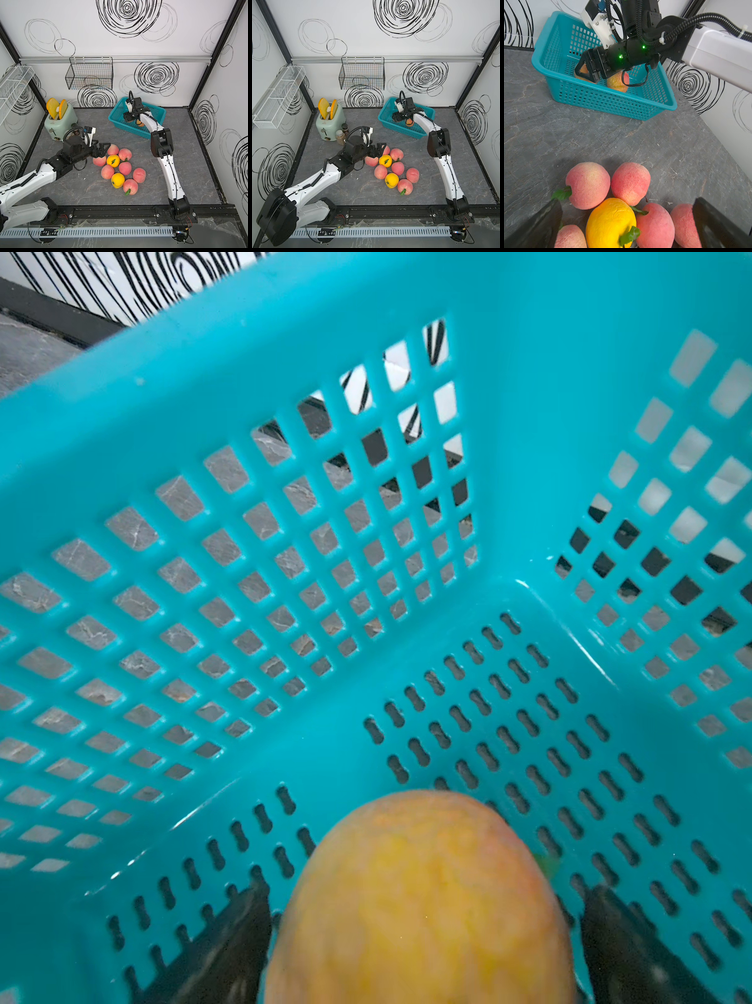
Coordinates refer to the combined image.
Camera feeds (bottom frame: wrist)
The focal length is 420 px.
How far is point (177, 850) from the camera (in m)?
0.139
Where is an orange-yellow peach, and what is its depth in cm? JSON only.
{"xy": [422, 905], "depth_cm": 7.6}
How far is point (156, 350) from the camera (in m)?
0.072
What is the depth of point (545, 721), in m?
0.147
